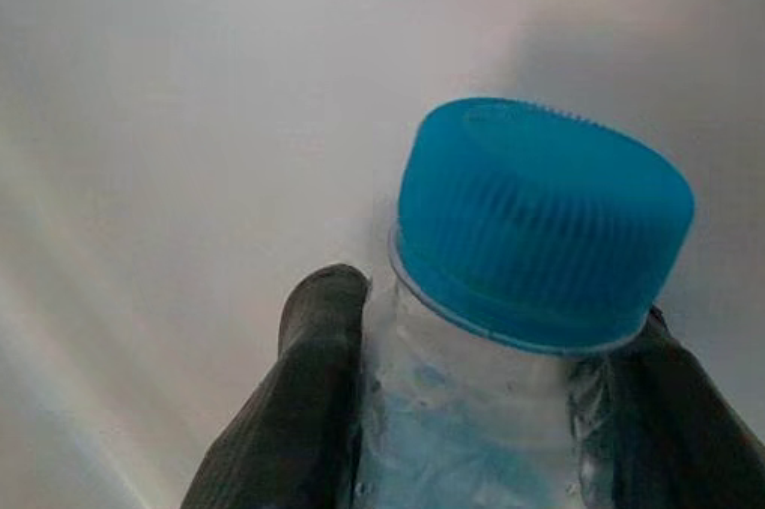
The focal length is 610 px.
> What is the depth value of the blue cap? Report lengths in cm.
6.3
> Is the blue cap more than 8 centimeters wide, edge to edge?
No
